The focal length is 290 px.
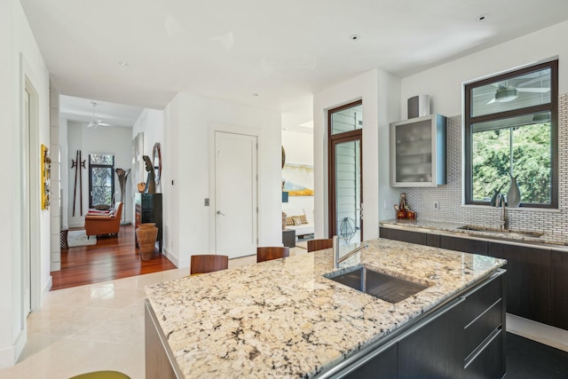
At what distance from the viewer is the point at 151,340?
1223 millimetres

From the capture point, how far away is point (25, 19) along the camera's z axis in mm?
2525

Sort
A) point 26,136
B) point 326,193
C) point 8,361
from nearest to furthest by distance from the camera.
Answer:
point 8,361, point 26,136, point 326,193

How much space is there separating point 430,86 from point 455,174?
3.88ft

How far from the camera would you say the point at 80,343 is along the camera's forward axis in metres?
2.43

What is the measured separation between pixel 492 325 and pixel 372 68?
3095 mm

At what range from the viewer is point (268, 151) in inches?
216

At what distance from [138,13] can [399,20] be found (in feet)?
7.71

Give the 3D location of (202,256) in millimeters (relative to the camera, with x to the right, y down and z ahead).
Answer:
(-589, 483, 2086)

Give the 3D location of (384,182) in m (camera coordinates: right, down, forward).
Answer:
(1.32, -0.09, 3.77)

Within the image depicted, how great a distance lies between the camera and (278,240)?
562 centimetres

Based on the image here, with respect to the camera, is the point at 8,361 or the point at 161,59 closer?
the point at 8,361

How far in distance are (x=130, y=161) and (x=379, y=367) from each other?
10470 millimetres

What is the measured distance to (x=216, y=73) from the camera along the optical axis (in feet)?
12.5

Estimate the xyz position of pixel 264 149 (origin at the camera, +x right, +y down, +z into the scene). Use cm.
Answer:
(-36, -75, 544)

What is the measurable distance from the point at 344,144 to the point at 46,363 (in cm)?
399

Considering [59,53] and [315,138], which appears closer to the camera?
[59,53]

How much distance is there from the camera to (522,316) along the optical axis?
2.47 metres

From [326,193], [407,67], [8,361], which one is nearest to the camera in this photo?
[8,361]

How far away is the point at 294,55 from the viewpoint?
3.33m

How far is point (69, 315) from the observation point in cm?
296

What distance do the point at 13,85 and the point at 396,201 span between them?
4.08m
